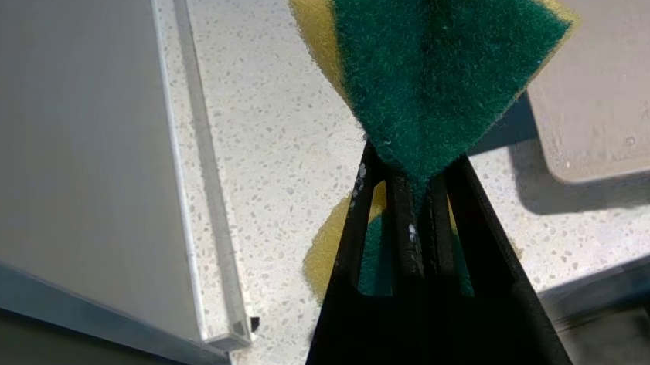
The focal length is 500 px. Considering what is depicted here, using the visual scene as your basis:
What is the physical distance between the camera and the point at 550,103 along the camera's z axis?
287 mm

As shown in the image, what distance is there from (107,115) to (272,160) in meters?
0.13

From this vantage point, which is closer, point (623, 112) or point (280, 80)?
point (623, 112)

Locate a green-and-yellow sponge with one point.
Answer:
[437, 49]

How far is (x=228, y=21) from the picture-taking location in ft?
1.40

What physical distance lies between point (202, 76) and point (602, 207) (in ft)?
1.01

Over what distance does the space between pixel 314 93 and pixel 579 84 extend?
186mm

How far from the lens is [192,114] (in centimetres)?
33.6

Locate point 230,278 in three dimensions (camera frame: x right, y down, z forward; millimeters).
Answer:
(-55, 57, 309)

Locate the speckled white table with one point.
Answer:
(266, 133)

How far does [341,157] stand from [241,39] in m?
0.14

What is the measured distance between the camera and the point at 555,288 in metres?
0.30

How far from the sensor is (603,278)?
0.31 meters

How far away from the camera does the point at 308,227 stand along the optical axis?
33.6 cm

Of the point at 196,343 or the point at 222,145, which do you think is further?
the point at 222,145

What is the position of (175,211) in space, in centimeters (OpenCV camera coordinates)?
(-8.4, 1.6, 29.3)

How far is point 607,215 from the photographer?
0.31 metres

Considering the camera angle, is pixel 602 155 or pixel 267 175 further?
pixel 267 175

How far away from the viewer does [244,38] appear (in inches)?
16.38
